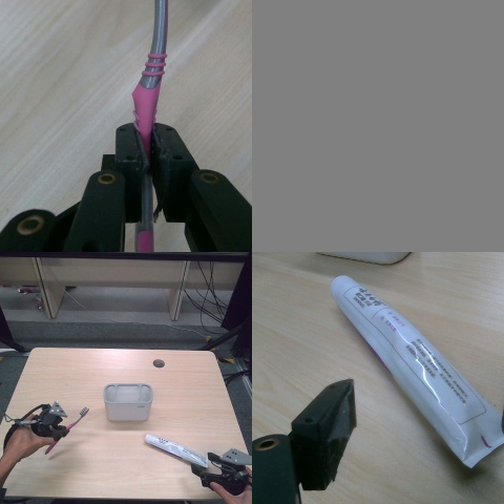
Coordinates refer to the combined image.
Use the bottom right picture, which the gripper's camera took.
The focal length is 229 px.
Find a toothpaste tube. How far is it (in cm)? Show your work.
Location: (417, 362)
Edge pixels: (396, 380), (434, 348)
Apparent size = √((434 − 396)² + (380 − 348)²) = 50 px
Physical size ≈ 3.1 cm
Depth = focal length × physical size / apparent size = 229 × 3.1 / 50 = 14.2 cm
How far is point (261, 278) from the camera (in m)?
0.296
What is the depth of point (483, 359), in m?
0.167
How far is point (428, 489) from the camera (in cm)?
12.3
